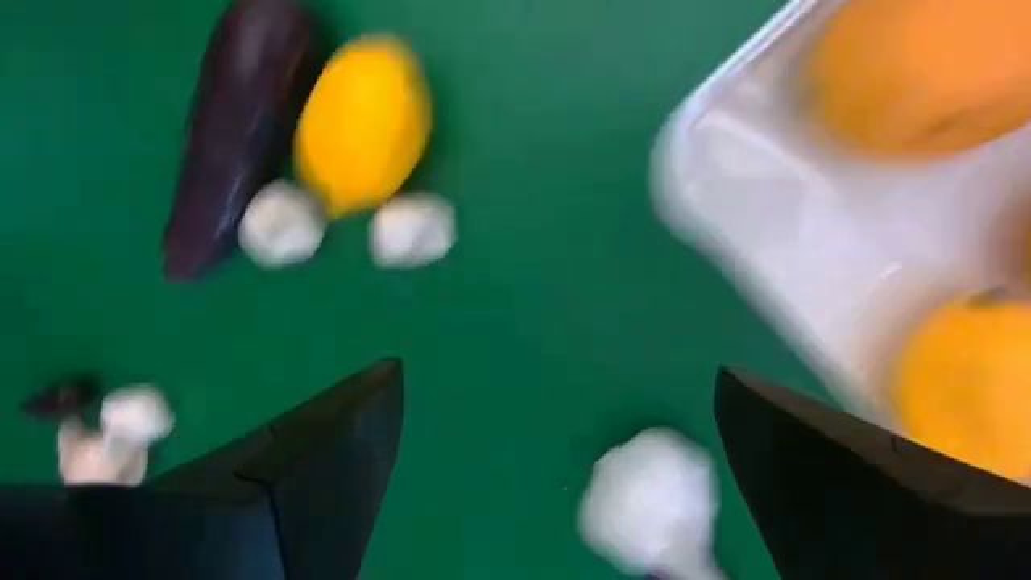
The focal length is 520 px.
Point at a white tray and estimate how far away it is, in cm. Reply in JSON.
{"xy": [849, 239], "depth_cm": 20.3}
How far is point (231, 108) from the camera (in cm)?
21.9
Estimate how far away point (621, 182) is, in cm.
21.9
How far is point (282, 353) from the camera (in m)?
0.29
